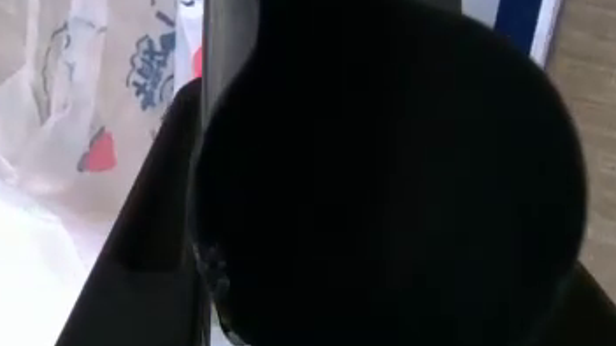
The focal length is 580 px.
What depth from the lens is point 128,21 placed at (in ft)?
0.913

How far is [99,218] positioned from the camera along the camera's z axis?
29.1cm

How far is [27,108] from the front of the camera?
302 mm

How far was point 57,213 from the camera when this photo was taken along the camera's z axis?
11.15 inches

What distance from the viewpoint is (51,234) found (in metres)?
0.282

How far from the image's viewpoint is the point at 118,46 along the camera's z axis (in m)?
0.280

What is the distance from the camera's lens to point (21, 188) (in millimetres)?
281
